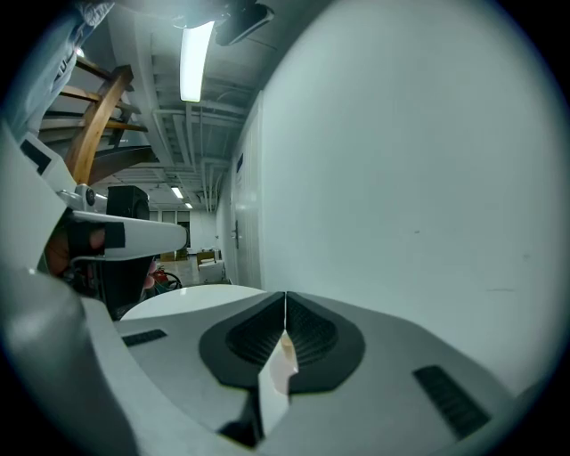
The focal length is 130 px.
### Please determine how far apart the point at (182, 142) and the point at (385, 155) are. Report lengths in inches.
53.2

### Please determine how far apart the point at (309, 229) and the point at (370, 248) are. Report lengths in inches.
5.0

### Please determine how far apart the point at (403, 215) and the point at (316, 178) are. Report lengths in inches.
6.2

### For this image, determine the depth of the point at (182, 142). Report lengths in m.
0.832

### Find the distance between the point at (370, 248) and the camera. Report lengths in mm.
159

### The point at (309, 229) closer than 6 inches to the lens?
No

